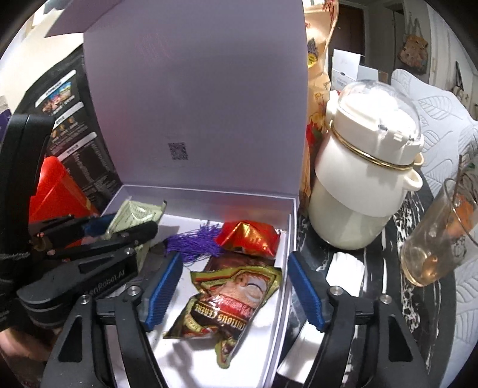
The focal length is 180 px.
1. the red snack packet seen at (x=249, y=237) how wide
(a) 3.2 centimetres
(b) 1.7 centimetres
(a) 3.2 centimetres
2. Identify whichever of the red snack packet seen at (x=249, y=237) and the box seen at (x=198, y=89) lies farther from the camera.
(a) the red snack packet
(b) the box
(a) the red snack packet
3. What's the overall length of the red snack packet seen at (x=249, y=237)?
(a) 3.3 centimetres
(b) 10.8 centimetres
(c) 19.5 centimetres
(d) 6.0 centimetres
(d) 6.0 centimetres
